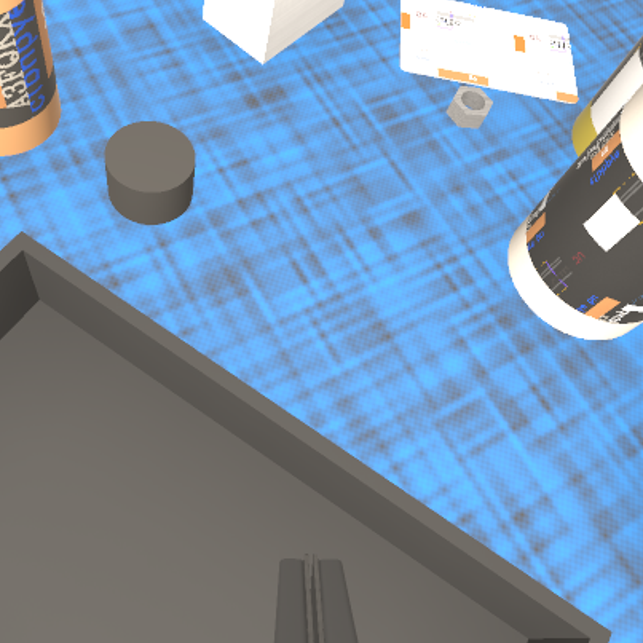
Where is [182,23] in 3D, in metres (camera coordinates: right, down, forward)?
(-0.062, -0.132, 0.290)

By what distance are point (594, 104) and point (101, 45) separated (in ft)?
0.696

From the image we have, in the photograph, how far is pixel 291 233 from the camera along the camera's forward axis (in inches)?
10.01

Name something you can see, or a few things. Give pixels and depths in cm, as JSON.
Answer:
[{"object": "nut", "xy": [471, 101], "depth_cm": 30.1}, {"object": "card", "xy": [485, 48], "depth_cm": 32.2}, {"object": "bottle", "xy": [629, 211], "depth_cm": 20.8}, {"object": "cap", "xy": [150, 173], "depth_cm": 22.8}, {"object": "tray", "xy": [139, 552], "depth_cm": 19.2}]

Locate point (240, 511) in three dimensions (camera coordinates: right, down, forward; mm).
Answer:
(-25, 58, 203)

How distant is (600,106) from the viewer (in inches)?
11.38

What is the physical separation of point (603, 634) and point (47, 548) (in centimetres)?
15.2

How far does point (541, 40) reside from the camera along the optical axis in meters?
0.333

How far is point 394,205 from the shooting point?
271 mm

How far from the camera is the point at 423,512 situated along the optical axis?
7.19 inches

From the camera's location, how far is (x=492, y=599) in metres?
0.197

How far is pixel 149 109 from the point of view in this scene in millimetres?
265

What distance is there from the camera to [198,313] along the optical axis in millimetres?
232
